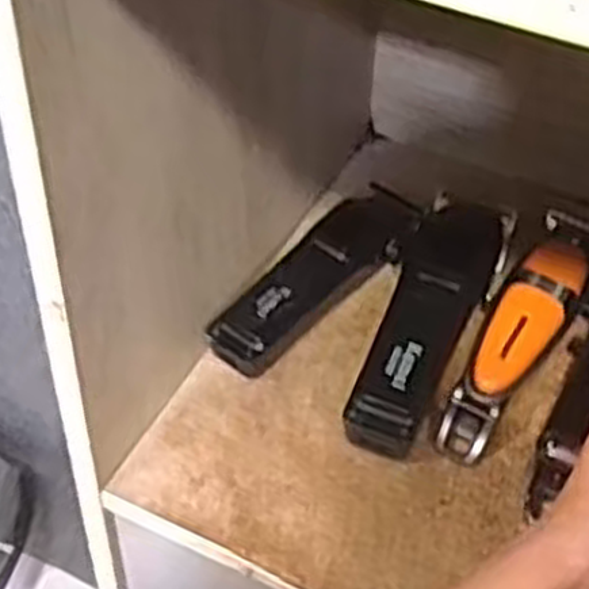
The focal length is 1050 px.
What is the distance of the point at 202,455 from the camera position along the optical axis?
48.6 centimetres

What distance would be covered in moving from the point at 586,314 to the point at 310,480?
16.5cm

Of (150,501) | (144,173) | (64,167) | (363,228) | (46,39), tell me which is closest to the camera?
(46,39)

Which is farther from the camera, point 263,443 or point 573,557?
point 263,443

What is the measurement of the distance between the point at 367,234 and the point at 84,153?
0.707 ft

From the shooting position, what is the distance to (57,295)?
0.384 meters

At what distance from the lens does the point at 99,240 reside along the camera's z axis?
1.277 feet

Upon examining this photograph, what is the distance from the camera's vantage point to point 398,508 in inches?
18.56

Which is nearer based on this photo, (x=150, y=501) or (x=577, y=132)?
(x=150, y=501)

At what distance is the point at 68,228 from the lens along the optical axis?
0.366 m

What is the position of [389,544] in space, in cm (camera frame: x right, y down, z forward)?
(4.1, 10.8, 45.9)

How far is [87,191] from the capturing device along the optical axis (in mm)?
370

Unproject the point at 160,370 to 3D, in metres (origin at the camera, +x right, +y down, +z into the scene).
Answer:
(-0.061, 0.035, 0.485)

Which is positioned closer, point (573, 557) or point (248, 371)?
point (573, 557)

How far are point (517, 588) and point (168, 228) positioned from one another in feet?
0.654

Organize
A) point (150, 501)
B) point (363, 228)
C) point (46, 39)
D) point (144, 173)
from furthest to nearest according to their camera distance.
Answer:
1. point (363, 228)
2. point (150, 501)
3. point (144, 173)
4. point (46, 39)

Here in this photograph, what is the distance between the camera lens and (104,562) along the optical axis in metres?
0.508

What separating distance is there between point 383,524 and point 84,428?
0.447ft

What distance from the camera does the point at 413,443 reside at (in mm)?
493

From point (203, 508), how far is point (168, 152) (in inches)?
6.25

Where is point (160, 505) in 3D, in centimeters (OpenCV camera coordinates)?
(-5.9, 9.2, 46.8)

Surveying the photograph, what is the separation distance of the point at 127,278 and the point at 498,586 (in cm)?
18.3

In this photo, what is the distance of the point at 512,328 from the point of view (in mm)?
502
